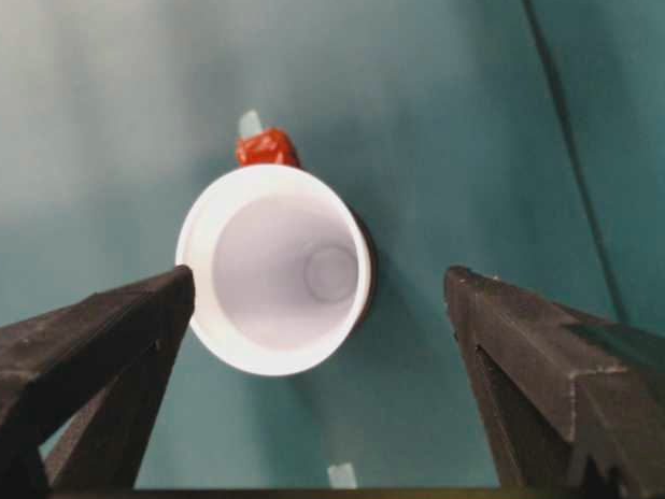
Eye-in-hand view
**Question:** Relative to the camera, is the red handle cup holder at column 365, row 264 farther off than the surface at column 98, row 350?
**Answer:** yep

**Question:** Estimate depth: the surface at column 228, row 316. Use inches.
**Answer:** Roughly 11.0 inches from the viewpoint.

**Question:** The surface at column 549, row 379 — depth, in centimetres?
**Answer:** It's about 7.3 centimetres away.

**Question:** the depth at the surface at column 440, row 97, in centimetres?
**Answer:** About 34.0 centimetres from the camera.

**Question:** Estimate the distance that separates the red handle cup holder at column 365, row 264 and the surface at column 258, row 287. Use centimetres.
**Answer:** I get 6.9 centimetres.

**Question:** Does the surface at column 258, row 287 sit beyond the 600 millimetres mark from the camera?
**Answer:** nope

